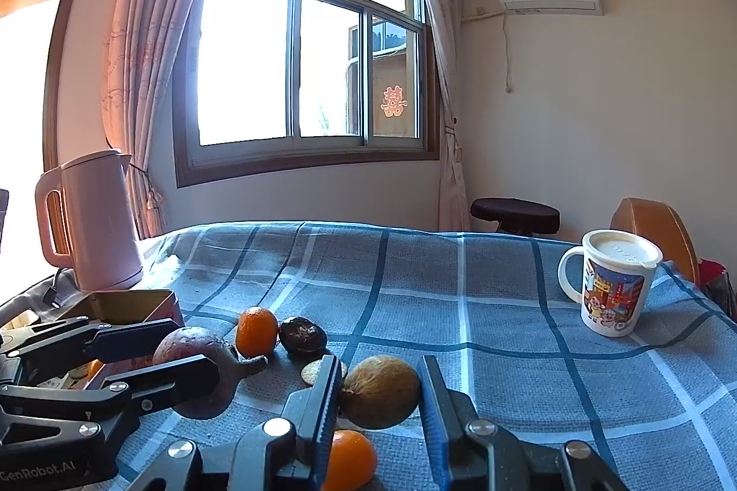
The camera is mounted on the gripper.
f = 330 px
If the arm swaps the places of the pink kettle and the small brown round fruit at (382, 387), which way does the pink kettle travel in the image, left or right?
right

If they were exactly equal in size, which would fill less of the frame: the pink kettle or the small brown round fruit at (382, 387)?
the pink kettle

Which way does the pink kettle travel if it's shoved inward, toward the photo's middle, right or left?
right

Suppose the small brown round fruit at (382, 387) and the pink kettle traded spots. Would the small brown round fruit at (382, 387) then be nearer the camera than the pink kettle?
no

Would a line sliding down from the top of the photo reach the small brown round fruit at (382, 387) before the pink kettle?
no

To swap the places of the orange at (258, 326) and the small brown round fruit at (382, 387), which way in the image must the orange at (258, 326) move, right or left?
right

